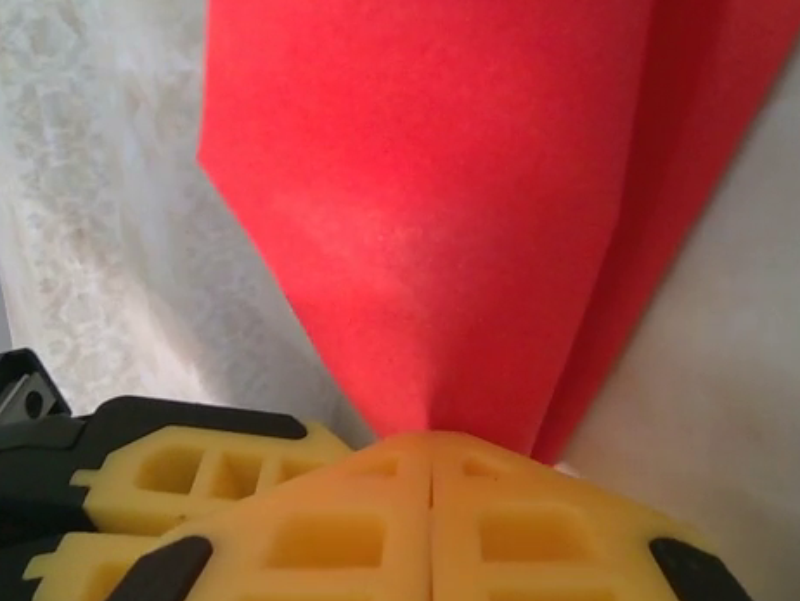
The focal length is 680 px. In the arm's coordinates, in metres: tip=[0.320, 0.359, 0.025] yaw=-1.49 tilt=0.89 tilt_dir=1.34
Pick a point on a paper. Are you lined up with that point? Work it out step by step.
Paper: pixel (466, 130)
Where the gripper would land if it went straight down: (509, 429)
Offset right in the image ≈ 0.004 m
Offset up in the image ≈ 0.046 m
Image right, in the arm's axes = (cos(yaw), sin(yaw)) = (cos(-1.49), sin(-1.49)) = (0.081, -0.997)
Image up, in the arm's axes = (-sin(yaw), cos(yaw)) = (0.997, 0.081)
Move = offset right * image right + offset up * image up = 0.004 * (0.081, -0.997) + 0.046 * (0.997, 0.081) = (0.046, 0.000) m
Target = tip + move = (0.320, 0.359) + (0.046, 0.000) = (0.366, 0.359) m
Distance to move = sqrt(0.046^2 + 0.000^2) = 0.046 m
Lined up (within 0.02 m)? 0.046 >= 0.02, so no
